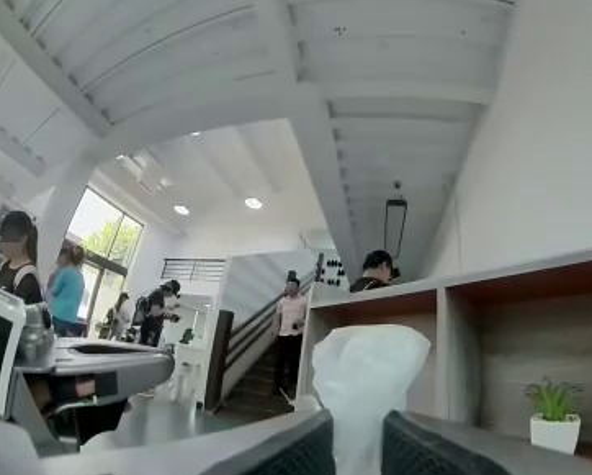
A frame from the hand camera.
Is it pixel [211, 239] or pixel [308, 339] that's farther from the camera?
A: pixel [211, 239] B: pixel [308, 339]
A
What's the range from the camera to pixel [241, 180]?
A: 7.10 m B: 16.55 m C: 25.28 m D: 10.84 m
A
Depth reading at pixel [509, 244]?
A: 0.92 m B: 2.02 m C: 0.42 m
A
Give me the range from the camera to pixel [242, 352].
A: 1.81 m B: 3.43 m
B
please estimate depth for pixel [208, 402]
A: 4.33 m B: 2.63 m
B
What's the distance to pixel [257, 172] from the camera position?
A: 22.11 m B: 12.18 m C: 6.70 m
C
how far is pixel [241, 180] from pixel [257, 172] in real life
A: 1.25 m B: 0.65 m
B
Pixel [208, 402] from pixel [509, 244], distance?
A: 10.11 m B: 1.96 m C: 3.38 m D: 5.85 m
C
